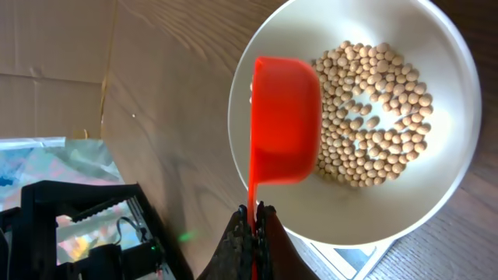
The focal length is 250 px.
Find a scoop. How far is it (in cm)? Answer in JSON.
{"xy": [285, 109], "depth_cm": 9.3}
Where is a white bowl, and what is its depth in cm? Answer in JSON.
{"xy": [336, 215], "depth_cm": 19.4}
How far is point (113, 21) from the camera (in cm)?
74.4
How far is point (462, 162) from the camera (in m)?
0.112
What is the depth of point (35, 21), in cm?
64.5
